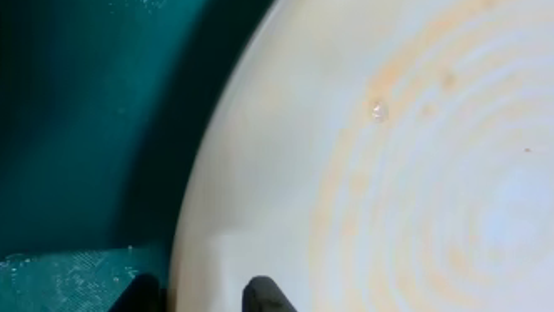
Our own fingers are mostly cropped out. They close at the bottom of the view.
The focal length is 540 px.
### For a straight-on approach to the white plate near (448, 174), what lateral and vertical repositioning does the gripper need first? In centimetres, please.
right by 5.6 / up by 0.6

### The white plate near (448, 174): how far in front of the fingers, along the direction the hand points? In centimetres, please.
3.2

